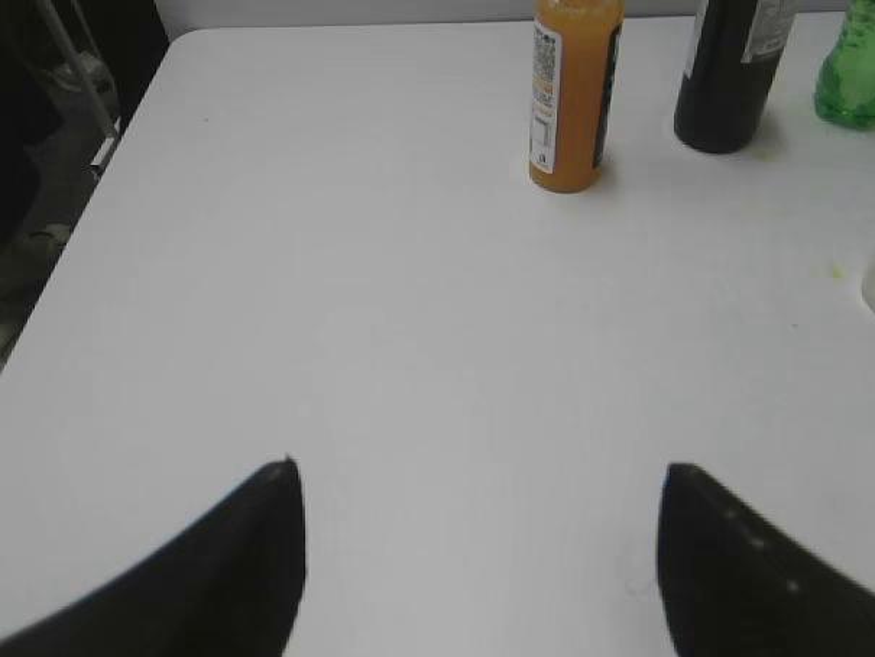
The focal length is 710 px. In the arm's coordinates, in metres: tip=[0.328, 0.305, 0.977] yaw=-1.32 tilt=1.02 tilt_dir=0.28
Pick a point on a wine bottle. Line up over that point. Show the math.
Wine bottle: at (741, 35)
Where the gripper would land: below the picture
Offset right in the picture ~ 0.163 m
Offset up in the picture ~ 0.374 m
Picture right, in the arm's axes = (cos(yaw), sin(yaw)) = (cos(-1.32), sin(-1.32)) = (0.248, -0.969)
Picture up, in the arm's axes = (-sin(yaw), cos(yaw)) = (0.969, 0.248)
Move = offset right * picture right + offset up * picture up = 0.163 * (0.248, -0.969) + 0.374 * (0.969, 0.248) = (0.403, -0.065) m
Target = tip + move = (0.328, 0.305) + (0.403, -0.065) = (0.731, 0.240) m
Distance to move = sqrt(0.403**2 + (-0.065)**2) = 0.408 m
Lined up to begin with (within 0.02 m)? 0.408 >= 0.02, so no
